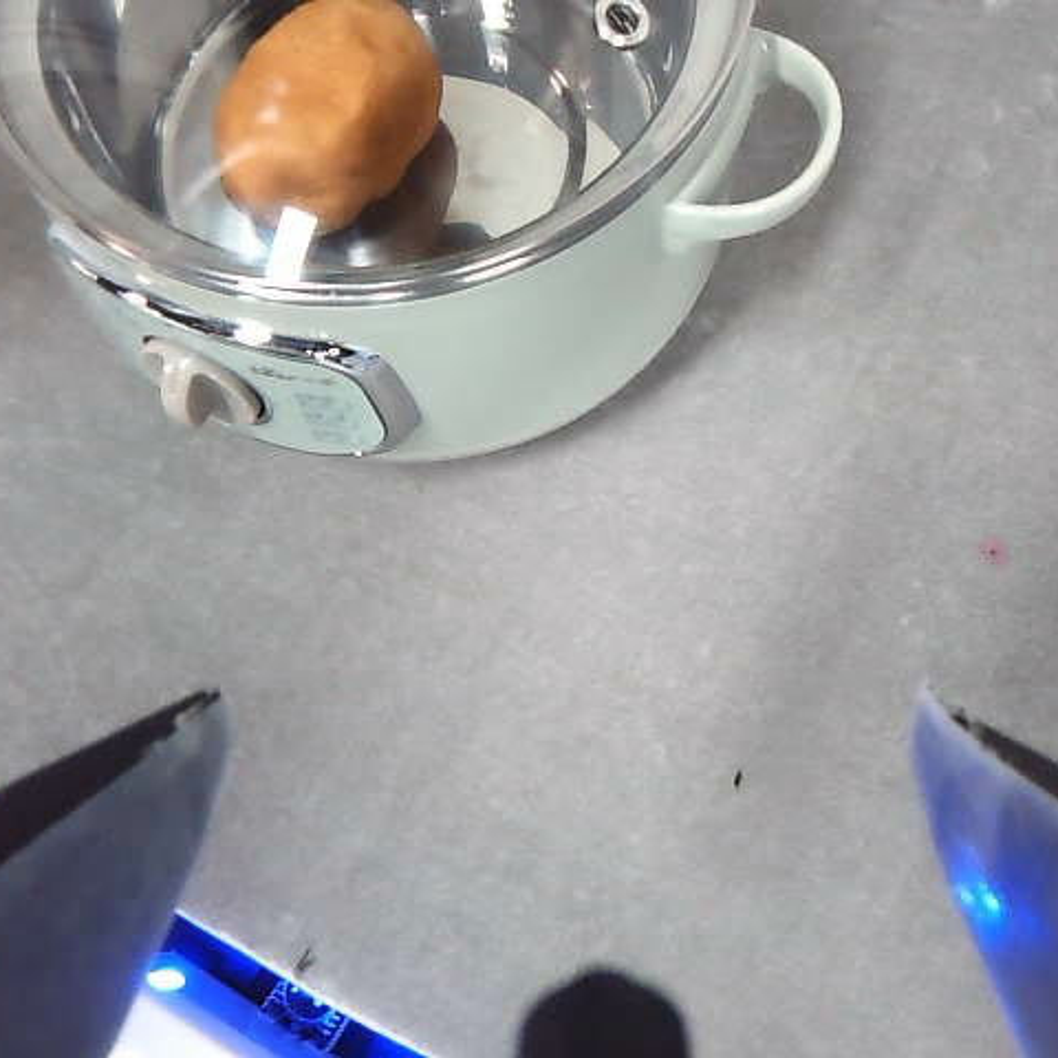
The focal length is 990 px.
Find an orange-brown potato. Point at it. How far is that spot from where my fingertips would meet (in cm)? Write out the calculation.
Where the fingertips would meet: pixel (589, 717), depth ~ 13.4 cm
Orange-brown potato: pixel (331, 104), depth ~ 32.0 cm
Ahead = object depth - fingertip depth = 32.0 - 13.4 = 18.6 cm
Right of the fingertips ~ -8.3 cm
Down from the fingertips ~ -16.1 cm
Straight-line distance = sqrt(ahead**2 + right**2 + down**2) = sqrt(18.6**2 + (-8.3)**2 + (-16.1)**2) = 26.0 cm
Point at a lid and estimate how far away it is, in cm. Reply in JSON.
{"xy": [569, 98], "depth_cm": 41.4}
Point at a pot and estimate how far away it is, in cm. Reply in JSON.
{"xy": [536, 254], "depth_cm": 27.3}
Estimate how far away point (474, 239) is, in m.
0.400
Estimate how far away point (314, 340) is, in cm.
28.7
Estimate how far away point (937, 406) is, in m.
0.404
